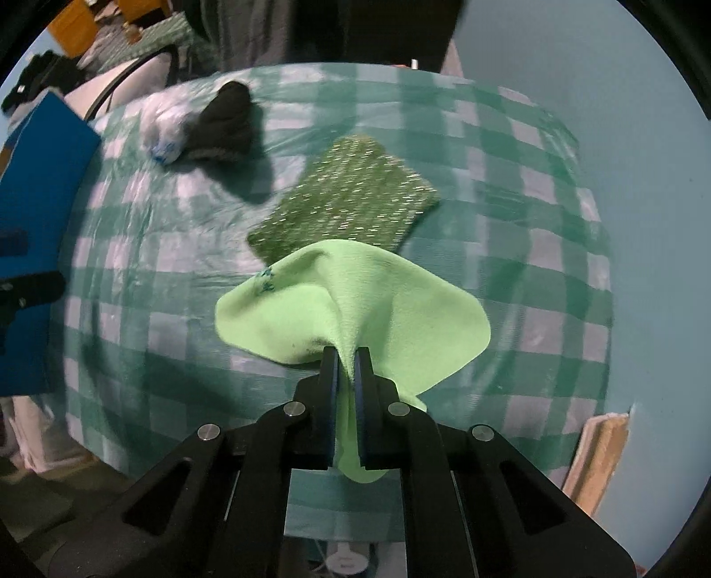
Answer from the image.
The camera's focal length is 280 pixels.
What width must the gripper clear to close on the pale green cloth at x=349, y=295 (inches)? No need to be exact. 2 inches
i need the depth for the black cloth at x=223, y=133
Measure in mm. 138 millimetres
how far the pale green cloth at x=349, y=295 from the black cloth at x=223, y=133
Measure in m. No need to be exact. 0.13 metres
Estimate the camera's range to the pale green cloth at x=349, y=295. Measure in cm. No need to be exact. 12 centimetres
